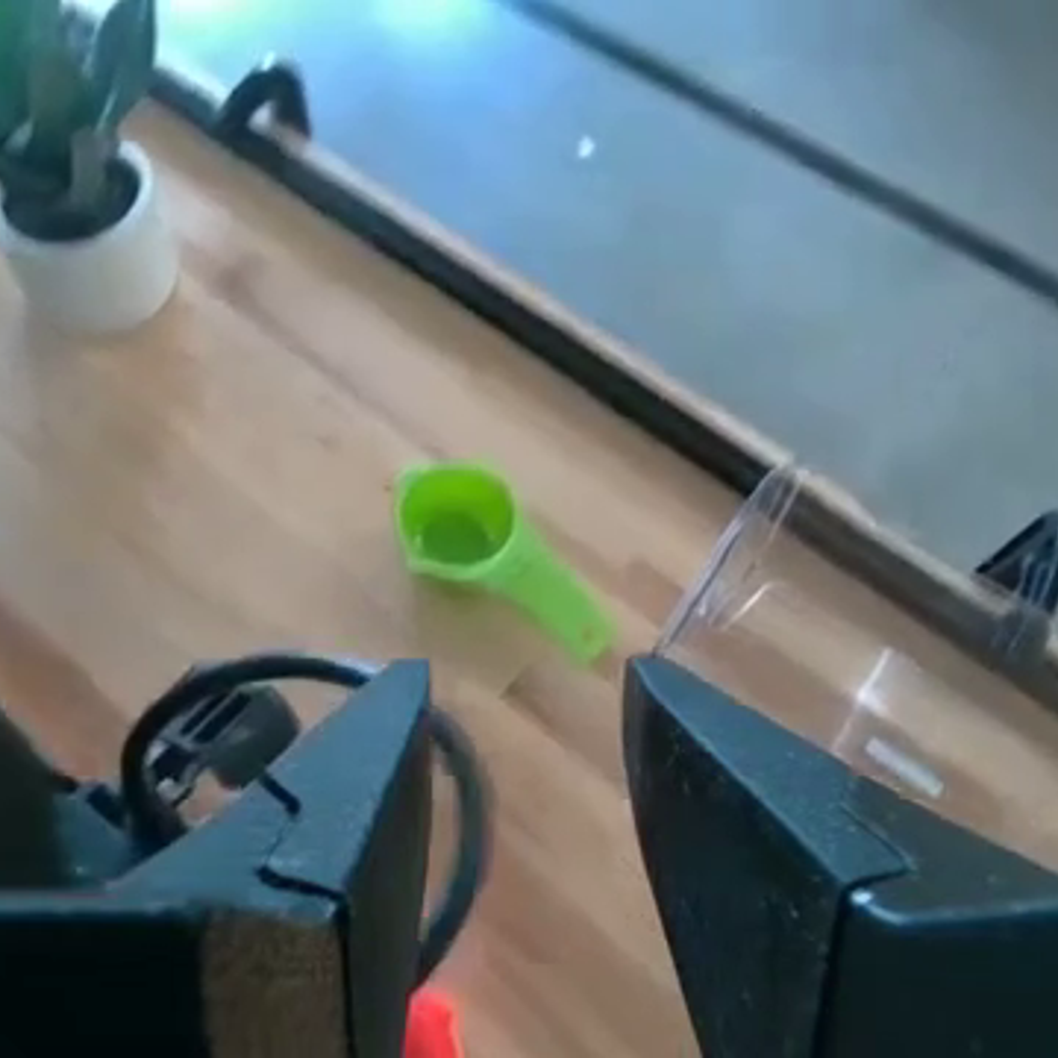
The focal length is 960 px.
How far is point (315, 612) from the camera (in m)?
0.523
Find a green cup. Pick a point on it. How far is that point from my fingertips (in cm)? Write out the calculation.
Where the fingertips would meet: pixel (540, 693), depth: about 10.9 cm
Green cup: pixel (465, 530), depth: about 54.0 cm
Forward = object depth - fingertip depth = 54.0 - 10.9 = 43.1 cm
Right of the fingertips: about 0.0 cm
Down from the fingertips: about -1.9 cm
Distance = sqrt(forward^2 + right^2 + down^2) = sqrt(43.1^2 + 0.0^2 + (-1.9)^2) = 43.1 cm
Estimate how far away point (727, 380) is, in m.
1.630
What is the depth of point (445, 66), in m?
2.020
